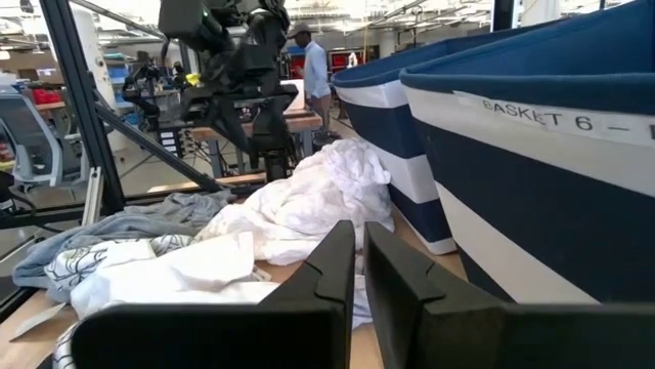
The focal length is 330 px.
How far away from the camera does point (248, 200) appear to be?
0.549 metres

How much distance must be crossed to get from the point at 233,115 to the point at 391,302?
1.410 ft

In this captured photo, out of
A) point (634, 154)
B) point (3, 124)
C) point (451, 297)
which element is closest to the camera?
point (451, 297)

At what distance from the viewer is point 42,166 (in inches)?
122.38

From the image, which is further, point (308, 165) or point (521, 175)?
point (308, 165)

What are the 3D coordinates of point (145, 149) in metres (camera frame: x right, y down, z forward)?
(-0.417, -0.084, 0.753)

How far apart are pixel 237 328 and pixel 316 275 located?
0.117ft

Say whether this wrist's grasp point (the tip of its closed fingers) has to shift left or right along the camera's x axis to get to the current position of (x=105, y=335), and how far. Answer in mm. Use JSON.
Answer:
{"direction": "left", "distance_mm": 33}

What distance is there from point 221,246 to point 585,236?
1.192 ft

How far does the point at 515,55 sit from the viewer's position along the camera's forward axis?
30.3 cm

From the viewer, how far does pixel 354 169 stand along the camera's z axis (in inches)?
20.25

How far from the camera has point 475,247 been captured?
0.909 ft

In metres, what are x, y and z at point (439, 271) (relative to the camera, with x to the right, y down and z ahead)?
(0.024, 0.018, 0.071)

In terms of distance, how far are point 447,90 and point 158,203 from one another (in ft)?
2.349

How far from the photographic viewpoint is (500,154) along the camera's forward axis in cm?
16.9

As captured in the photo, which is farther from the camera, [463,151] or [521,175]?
[463,151]

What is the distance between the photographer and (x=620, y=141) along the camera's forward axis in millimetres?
98

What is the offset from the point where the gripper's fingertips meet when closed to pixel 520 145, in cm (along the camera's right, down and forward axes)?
(7.6, -3.7, 3.9)

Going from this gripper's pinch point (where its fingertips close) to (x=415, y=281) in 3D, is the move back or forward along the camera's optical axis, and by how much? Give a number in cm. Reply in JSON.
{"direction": "back", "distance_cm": 4.2}

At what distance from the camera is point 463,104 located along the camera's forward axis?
0.600 feet

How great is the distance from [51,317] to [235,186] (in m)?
0.455

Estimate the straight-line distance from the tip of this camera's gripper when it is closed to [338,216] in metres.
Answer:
0.383

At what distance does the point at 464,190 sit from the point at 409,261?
0.625 ft

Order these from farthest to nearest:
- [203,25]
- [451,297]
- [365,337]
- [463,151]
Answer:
[203,25], [365,337], [463,151], [451,297]

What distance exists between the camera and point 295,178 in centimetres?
54.4

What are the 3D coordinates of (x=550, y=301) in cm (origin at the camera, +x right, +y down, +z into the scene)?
(12.6, 6.6, 18.6)

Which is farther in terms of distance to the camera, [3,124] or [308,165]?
[3,124]
